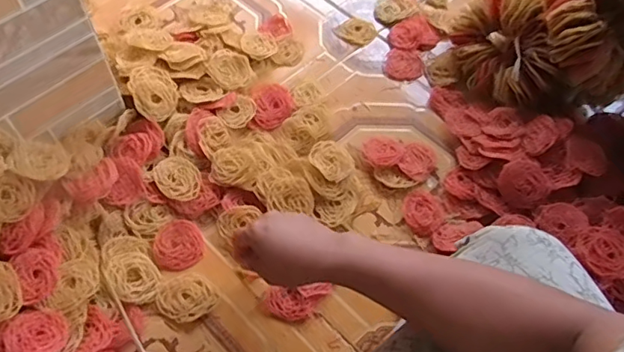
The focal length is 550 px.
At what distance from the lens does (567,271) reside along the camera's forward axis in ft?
1.629

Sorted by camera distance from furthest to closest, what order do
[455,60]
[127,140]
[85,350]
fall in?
1. [455,60]
2. [127,140]
3. [85,350]

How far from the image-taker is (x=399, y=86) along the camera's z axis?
82.6 centimetres

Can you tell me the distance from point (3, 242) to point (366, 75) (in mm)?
536

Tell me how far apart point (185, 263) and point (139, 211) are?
0.089 meters

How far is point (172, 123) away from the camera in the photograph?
0.737 m

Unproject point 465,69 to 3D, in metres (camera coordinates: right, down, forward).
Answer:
(0.230, -0.159, 0.815)

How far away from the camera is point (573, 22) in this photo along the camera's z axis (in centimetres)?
67.5

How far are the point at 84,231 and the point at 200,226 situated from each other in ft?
0.454

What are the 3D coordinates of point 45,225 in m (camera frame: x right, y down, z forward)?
(-0.295, 0.054, 0.605)

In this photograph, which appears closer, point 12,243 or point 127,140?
point 12,243

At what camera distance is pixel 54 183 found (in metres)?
0.637

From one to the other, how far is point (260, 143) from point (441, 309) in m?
0.385

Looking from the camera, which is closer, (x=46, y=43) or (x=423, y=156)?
(x=46, y=43)

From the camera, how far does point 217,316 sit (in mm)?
629

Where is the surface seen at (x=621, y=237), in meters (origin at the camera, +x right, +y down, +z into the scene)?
(0.349, 0.070, 0.616)

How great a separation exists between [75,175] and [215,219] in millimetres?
174

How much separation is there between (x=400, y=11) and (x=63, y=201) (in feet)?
1.940

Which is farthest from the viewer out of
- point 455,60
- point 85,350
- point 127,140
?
point 455,60

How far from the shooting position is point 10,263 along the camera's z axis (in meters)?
0.578

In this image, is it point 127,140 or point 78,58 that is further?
point 127,140

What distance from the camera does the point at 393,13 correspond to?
902mm

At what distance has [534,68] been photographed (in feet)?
2.447
